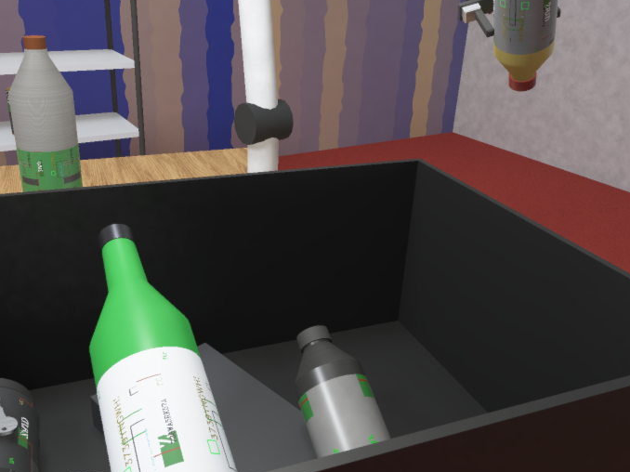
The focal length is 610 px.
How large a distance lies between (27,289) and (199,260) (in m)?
0.171

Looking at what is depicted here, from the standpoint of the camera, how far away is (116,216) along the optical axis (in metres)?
0.597

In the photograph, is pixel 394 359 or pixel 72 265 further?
pixel 394 359

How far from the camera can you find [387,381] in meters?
0.685

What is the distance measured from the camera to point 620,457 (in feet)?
1.226

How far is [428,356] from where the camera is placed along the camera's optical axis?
734 millimetres

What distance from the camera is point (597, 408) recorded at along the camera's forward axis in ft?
1.124

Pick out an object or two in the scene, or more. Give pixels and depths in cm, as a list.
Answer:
- bottle (525, 11): 60.9 cm
- key (0, 420): 47.6 cm

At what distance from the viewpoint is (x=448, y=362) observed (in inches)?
27.77

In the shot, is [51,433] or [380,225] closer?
[51,433]

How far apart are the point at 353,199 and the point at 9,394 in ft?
1.299

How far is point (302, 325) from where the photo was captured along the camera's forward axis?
74.3cm

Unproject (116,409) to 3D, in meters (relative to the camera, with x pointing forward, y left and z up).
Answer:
(0.396, 0.129, -0.112)

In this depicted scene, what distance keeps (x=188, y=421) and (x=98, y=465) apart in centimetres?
22.0

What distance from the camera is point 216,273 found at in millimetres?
667

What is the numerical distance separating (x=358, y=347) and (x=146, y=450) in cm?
40.2

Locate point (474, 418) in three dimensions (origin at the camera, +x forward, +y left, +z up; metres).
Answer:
(0.314, -0.080, -0.092)
